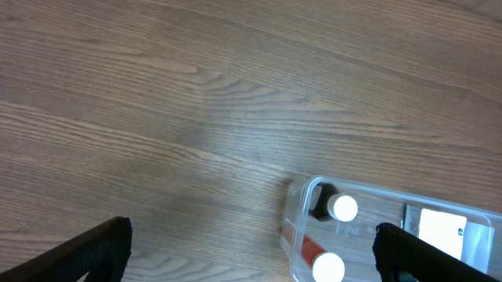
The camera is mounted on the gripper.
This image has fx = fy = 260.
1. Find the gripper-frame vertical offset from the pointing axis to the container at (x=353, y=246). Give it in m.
down by 0.26
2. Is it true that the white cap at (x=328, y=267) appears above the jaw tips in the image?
no
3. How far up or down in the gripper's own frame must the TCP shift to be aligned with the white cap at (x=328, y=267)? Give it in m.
down by 0.15
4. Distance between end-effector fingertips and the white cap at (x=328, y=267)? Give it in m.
0.20
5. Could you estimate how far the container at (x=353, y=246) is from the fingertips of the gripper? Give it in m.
0.38
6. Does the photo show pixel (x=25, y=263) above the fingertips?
no
